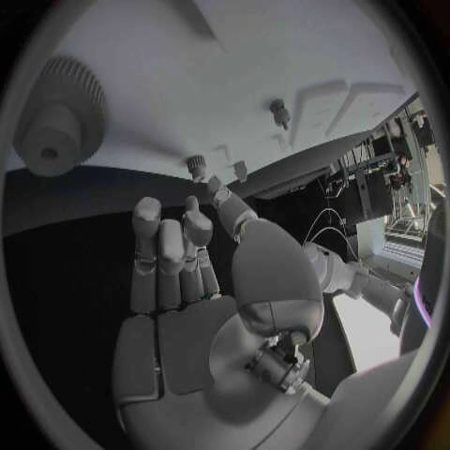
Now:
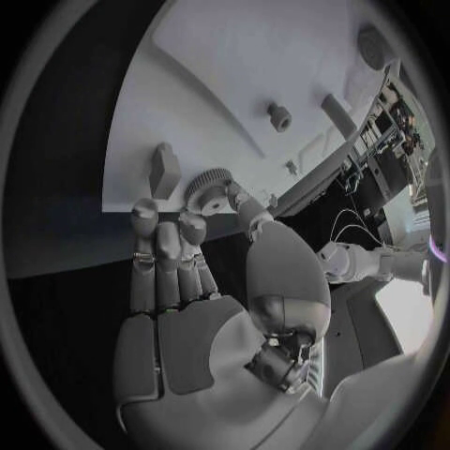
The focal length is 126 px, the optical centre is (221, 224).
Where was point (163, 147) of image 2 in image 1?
moved
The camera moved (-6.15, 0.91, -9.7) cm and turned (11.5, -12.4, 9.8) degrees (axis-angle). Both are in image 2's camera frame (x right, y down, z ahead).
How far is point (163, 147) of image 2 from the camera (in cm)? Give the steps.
Match in image 1: it moved, so can't triangulate
Estimated depth ≈ 7.0 cm
